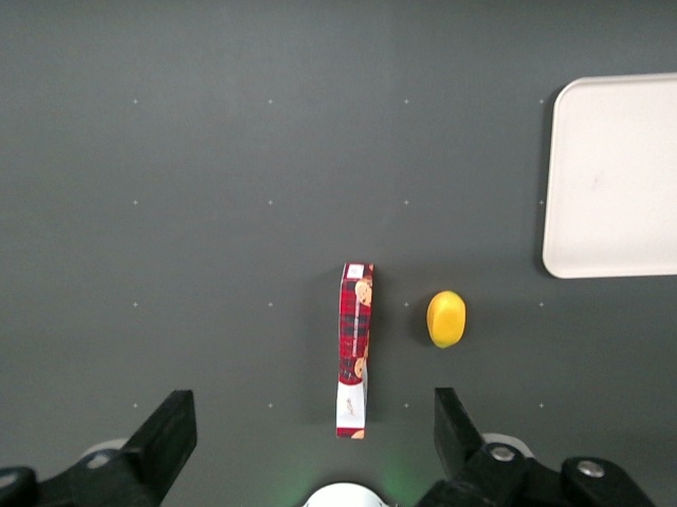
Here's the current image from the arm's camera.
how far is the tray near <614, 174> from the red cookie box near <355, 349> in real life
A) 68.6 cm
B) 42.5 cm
B) 42.5 cm
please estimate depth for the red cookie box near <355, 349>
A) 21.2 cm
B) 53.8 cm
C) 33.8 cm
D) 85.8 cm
B) 53.8 cm
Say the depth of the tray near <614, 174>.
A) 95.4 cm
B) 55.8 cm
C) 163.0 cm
B) 55.8 cm
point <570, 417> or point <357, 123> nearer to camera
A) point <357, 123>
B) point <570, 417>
A) point <357, 123>
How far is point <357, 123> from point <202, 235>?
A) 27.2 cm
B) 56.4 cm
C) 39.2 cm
A) 27.2 cm
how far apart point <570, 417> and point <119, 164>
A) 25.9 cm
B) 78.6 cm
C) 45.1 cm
B) 78.6 cm
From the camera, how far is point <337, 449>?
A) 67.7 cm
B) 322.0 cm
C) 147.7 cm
A) 67.7 cm
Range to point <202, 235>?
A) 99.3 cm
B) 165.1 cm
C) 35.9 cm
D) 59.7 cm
D) 59.7 cm
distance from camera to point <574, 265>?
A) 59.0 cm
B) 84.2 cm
A) 59.0 cm
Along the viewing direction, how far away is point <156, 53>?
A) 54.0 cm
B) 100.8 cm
A) 54.0 cm
